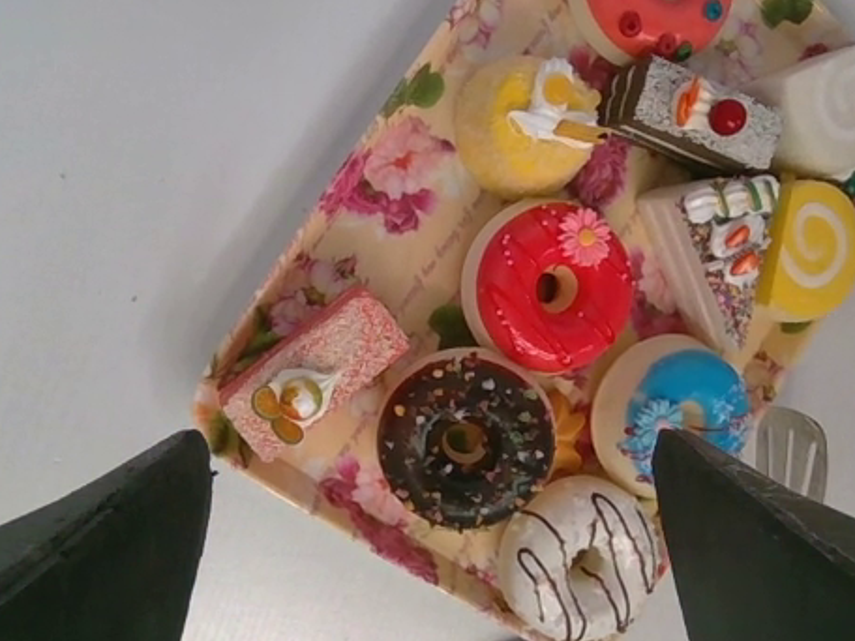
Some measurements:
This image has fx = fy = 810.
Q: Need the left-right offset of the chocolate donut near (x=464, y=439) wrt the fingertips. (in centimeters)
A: right: 1.0cm
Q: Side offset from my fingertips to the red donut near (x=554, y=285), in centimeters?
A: right: 4.7cm
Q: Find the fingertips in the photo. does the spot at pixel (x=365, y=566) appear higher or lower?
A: lower
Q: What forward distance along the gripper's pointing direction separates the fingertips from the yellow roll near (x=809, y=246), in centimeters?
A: 16.2cm
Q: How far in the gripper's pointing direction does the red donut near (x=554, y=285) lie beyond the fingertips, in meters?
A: 0.142m
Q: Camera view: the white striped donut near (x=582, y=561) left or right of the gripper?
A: right
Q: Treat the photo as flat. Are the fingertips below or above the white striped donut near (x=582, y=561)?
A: above
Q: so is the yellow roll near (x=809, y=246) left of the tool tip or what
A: no
